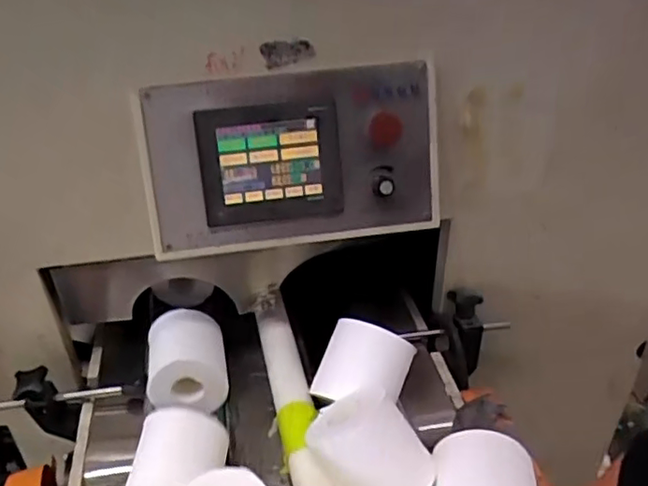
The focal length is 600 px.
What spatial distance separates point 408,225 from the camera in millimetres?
713

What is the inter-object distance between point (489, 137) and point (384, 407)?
0.347 metres

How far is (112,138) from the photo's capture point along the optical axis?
67.8 centimetres

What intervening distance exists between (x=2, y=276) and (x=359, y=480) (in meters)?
0.500

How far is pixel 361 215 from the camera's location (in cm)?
69.7

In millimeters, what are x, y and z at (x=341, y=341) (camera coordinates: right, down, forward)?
(22, 126, 766)

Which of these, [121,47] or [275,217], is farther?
[275,217]

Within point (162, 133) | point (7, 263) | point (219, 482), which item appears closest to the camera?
point (219, 482)

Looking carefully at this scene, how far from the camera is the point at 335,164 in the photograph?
0.679 meters

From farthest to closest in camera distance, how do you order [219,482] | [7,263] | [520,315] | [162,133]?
[520,315]
[7,263]
[162,133]
[219,482]

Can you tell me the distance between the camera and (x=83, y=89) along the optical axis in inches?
25.11

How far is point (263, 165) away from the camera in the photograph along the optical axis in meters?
0.669

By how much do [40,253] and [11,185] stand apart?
0.092m

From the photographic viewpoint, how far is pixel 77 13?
0.573 metres

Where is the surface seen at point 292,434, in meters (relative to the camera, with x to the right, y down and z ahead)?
(-0.038, 0.227, 0.710)

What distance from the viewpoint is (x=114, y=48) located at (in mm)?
603

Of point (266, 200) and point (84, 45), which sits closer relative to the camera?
point (84, 45)

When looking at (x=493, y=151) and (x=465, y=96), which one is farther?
(x=493, y=151)

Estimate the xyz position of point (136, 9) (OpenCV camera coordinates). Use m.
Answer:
(-0.177, -0.221, 0.556)

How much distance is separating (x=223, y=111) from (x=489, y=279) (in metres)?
0.472

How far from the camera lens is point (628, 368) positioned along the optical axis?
3.525 feet

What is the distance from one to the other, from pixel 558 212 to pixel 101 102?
2.087 feet
